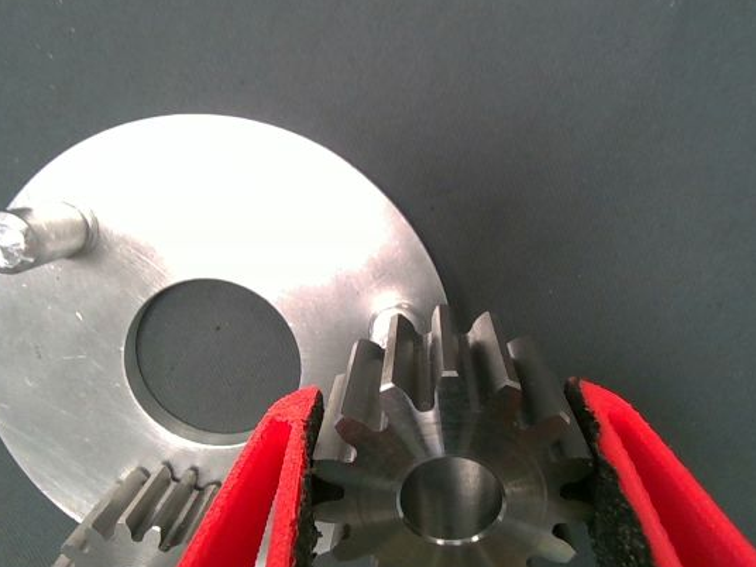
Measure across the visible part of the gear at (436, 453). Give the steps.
Real span ≈ 3.5 cm
Edges: (342, 453), (588, 453)
Span in the image = 588 - 342 = 246 px
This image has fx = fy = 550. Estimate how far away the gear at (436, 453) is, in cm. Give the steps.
Depth = focal length * real span / span in the image = 550 * 3.5 / 246 = 7.8 cm
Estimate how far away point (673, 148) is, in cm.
14.5
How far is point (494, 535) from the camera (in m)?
0.081
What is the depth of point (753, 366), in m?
0.159
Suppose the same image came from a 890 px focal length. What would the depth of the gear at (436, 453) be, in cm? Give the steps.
Depth = focal length * real span / span in the image = 890 * 3.5 / 246 = 12.7 cm
